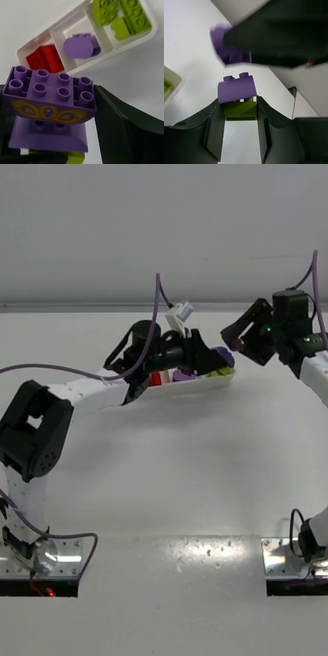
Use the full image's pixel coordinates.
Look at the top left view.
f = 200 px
Operator: Which is at a greater distance from the camera, the tray at (111, 53) or the studded purple brick at (50, 93)?
Robot: the tray
Operator: width of the studded purple brick at (50, 93)?
Robot: 3.4 cm
Operator: What is the longest measurement of the studded purple brick at (50, 93)?
Robot: 6.0 cm
